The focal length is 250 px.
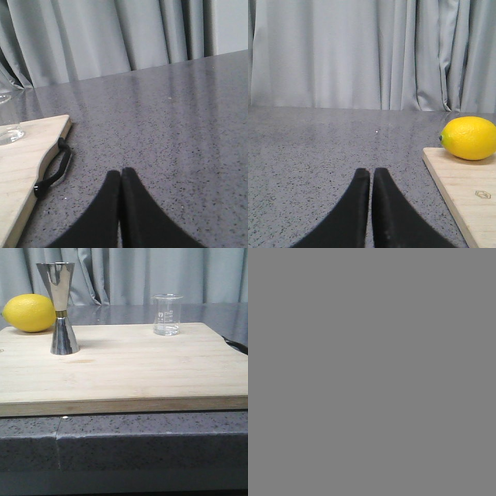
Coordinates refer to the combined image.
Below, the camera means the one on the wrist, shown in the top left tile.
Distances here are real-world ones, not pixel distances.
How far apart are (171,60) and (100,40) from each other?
20.9cm

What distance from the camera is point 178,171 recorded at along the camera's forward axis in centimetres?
26.8

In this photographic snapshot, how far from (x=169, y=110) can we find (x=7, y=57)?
1.702 ft

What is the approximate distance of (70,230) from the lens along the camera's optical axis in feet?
0.230

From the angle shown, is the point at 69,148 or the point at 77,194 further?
the point at 69,148

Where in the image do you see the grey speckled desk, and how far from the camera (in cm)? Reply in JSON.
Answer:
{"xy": [204, 129], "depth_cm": 33.7}

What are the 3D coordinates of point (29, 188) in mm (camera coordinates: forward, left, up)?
(257, 95, -65)

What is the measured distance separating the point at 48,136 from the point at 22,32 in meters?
0.443

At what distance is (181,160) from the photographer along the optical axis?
285mm

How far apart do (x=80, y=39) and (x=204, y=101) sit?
1.455ft

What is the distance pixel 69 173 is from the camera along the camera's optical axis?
30.1cm

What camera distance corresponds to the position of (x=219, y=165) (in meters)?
0.265

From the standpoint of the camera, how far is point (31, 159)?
1.019 feet

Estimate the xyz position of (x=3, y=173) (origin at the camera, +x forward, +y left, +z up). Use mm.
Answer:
(293, 139, -57)

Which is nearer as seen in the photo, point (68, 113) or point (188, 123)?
point (188, 123)

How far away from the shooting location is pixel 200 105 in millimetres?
411

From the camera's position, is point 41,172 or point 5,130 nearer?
point 41,172

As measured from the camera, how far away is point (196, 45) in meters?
0.705
